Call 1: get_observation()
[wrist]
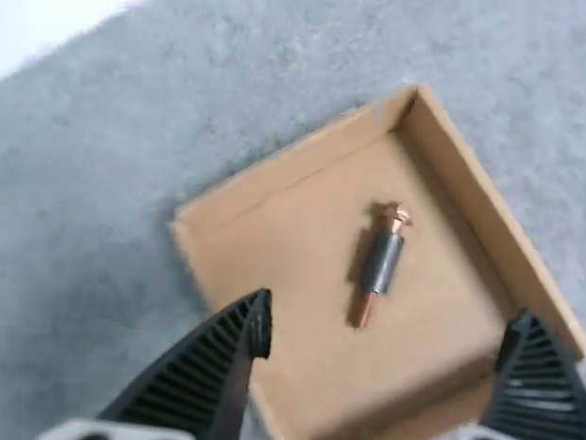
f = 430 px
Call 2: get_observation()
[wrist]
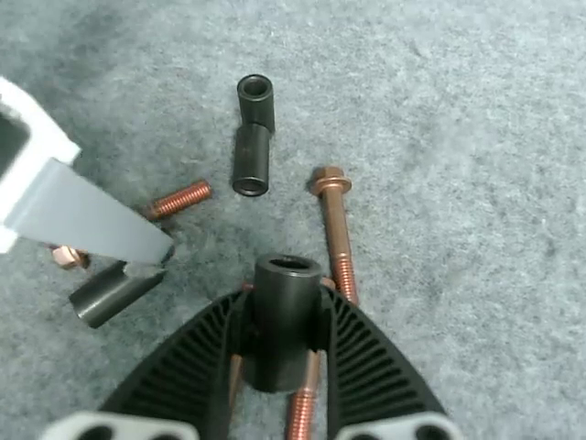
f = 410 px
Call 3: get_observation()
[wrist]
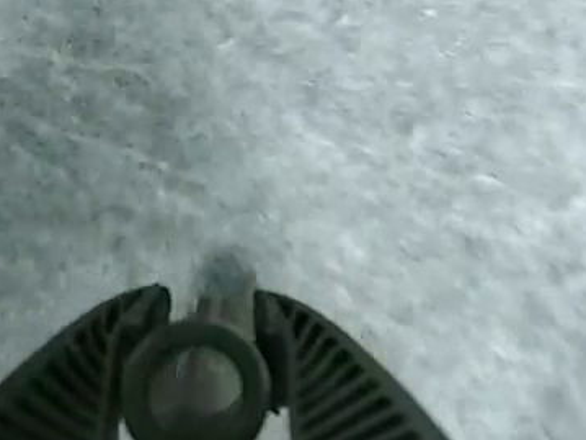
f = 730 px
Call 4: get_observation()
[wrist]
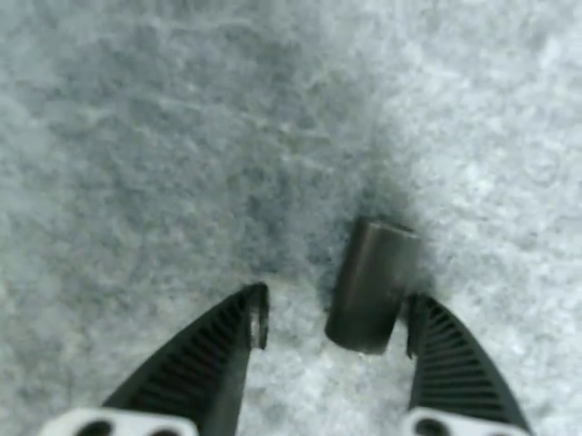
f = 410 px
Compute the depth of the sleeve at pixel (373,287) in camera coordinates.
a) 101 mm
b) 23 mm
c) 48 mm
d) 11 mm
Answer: a
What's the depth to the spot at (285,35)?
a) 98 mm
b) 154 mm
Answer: a
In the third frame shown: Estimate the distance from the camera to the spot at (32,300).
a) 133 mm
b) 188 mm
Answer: b
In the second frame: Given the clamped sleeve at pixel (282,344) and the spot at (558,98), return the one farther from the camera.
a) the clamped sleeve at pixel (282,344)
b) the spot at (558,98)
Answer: b
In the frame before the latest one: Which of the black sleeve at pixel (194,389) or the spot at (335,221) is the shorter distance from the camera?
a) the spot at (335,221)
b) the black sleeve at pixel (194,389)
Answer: b
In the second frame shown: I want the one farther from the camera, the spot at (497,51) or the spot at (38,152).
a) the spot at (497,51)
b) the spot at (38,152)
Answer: a
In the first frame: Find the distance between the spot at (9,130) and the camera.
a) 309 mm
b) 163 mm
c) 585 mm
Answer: a
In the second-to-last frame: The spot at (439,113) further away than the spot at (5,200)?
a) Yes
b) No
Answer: a
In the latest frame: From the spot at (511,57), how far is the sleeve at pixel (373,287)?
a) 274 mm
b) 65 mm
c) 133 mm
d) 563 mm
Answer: b
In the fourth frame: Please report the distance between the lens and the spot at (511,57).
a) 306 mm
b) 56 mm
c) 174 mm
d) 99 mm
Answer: d
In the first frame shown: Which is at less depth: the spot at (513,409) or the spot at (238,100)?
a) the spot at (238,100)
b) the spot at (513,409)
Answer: b
